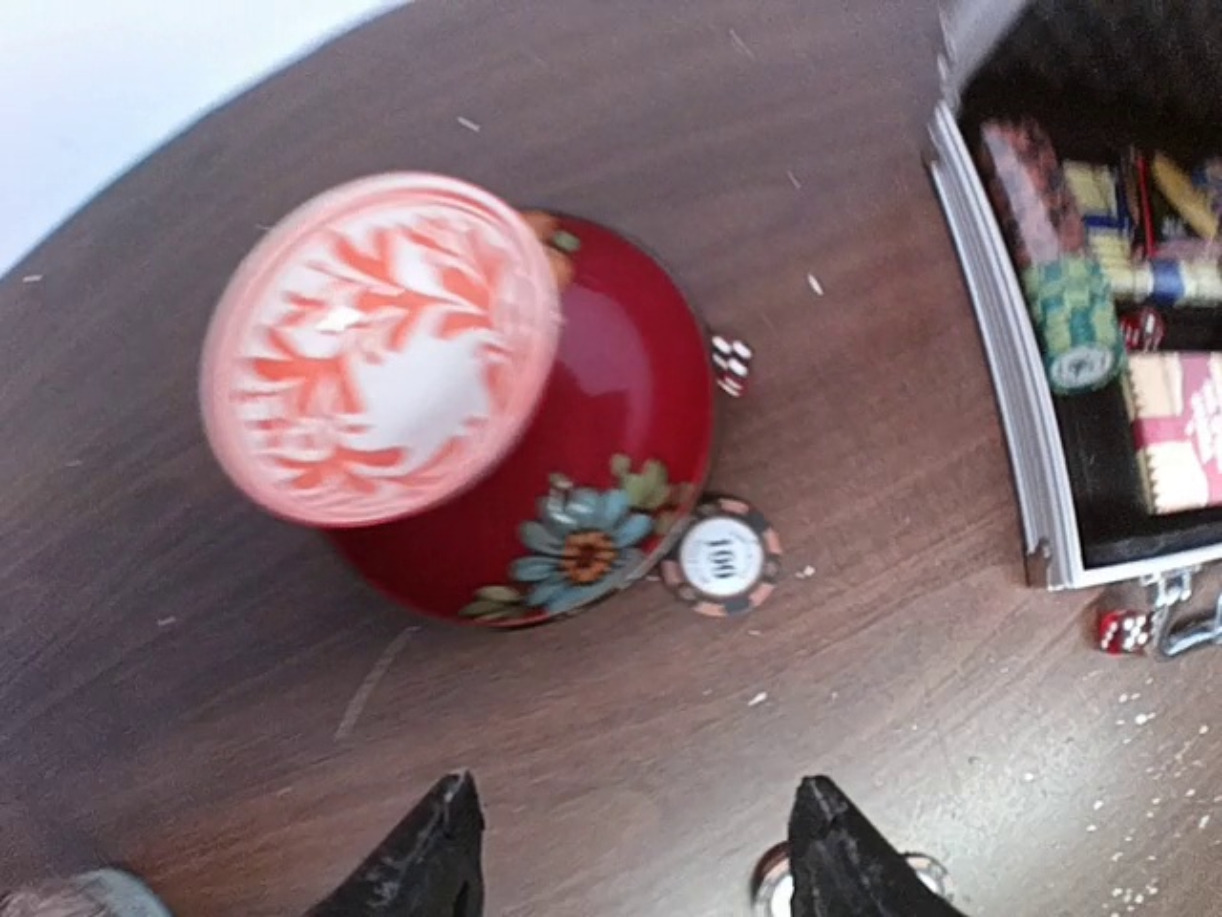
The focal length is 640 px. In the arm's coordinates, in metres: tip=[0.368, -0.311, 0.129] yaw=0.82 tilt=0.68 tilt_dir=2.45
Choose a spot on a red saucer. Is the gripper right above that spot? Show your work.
Red saucer: pixel (569, 520)
Where the gripper would land: (649, 719)
Error right in the image ≈ -0.027 m
Error up in the image ≈ 0.068 m
Image right, in the arm's axes = (cos(yaw), sin(yaw)) = (cos(0.82), sin(0.82)) = (0.682, 0.731)
Image up, in the arm's axes = (-sin(yaw), cos(yaw)) = (-0.731, 0.682)
Move = error right × image right + error up × image up = -0.027 × (0.682, 0.731) + 0.068 × (-0.731, 0.682) = (-0.068, 0.027) m
New position = tip + move = (0.368, -0.311) + (-0.068, 0.027) = (0.300, -0.284) m
Length of the move = √((-0.068)² + 0.027²) = 0.073 m
Lined up (within 0.02 m)? 0.073 ≥ 0.02, so no
